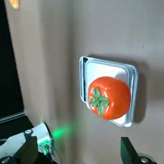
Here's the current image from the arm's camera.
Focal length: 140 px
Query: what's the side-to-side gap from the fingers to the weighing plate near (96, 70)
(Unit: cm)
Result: About 2.8 centimeters to the right, I think.
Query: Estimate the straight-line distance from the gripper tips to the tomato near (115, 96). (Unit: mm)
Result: It measures 109 millimeters.
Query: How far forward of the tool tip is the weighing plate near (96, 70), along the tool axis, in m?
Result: 0.201 meters more.
